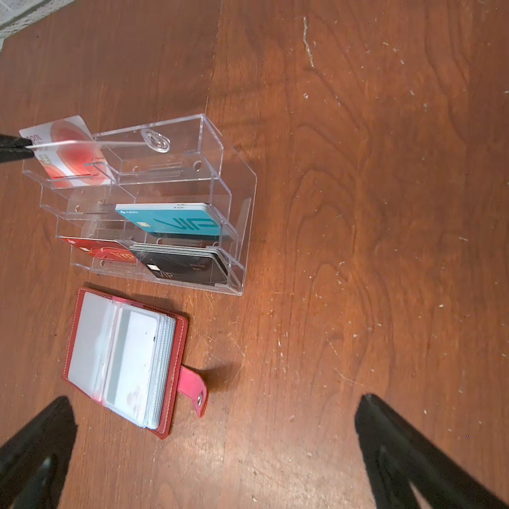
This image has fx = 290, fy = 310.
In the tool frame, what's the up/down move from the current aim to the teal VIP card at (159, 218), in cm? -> The teal VIP card at (159, 218) is 0.6cm up.
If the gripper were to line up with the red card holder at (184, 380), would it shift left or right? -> Confirmed: left.
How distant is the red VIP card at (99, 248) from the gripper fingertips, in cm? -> About 23.9cm.
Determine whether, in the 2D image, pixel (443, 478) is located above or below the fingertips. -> In the 2D image, pixel (443, 478) is below the fingertips.
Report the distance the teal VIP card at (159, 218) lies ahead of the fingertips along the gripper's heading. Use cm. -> Looks like 15.1cm.
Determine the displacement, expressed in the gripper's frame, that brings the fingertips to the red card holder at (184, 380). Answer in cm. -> Shift 2.5cm left, 13.3cm down and 12.3cm forward.
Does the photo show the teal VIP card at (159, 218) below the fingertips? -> No.
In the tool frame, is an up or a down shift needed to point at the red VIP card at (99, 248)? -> Go down.
